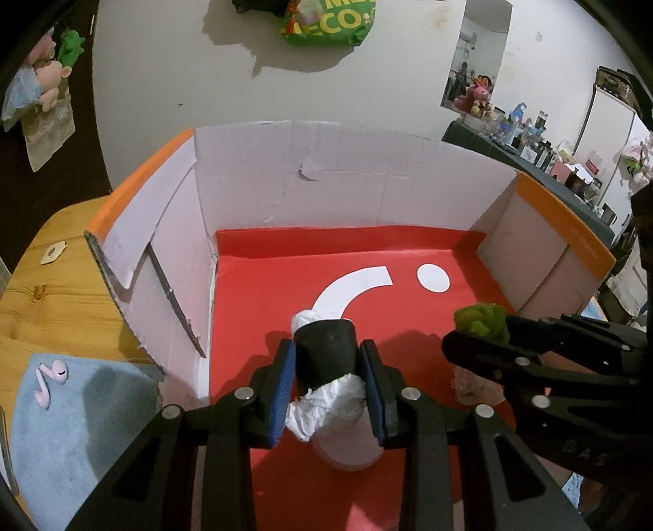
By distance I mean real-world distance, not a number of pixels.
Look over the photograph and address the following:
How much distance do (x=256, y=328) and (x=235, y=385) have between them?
41 mm

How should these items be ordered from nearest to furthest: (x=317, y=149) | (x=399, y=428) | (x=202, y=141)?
(x=399, y=428) → (x=202, y=141) → (x=317, y=149)

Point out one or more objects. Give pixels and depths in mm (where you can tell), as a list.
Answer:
- wooden table (45, 286)
- blue towel (74, 417)
- cardboard box (347, 180): 169 mm

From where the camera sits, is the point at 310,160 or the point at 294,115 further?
the point at 294,115

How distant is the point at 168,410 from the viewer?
6.3 cm

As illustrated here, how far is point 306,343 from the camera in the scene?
4.66 inches

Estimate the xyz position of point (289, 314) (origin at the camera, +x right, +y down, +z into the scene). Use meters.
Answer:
(-0.026, 0.021, 0.167)

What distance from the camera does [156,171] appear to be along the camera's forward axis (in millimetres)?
75

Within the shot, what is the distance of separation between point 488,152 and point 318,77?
79.4cm

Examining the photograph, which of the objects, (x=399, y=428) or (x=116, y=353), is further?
(x=116, y=353)

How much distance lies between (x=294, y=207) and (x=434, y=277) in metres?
0.134

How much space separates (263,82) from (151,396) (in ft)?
3.816

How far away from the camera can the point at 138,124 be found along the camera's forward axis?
0.771 m

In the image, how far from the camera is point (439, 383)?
144 mm

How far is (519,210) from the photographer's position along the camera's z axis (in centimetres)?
18.4

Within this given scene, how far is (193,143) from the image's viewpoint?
0.382 feet

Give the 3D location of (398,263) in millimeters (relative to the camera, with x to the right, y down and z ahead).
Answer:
(63, -17, 214)

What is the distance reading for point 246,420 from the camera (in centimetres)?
6.9
